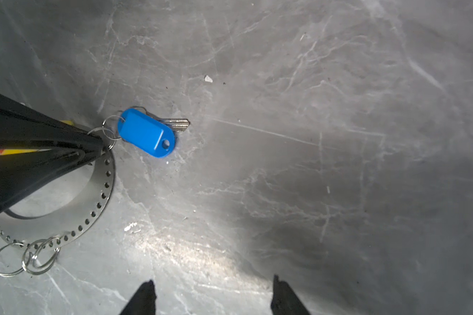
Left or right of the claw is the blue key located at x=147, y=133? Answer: Left!
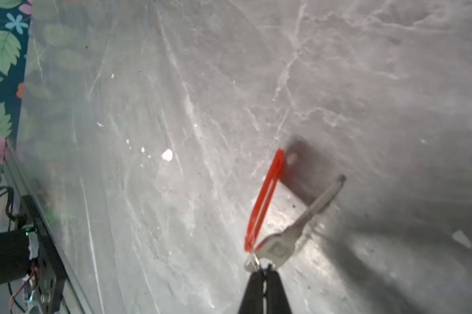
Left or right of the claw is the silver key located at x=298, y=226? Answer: Right!
